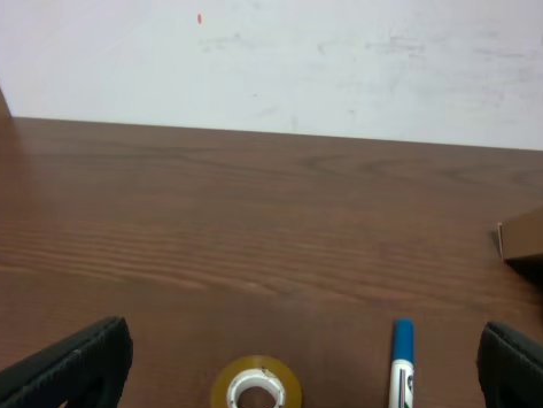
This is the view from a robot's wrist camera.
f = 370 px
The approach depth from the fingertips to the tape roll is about 9.8 cm.
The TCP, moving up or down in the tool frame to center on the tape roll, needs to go 12.8 cm down.
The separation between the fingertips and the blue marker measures 18.3 cm.
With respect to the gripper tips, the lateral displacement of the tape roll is 2.7 cm left.
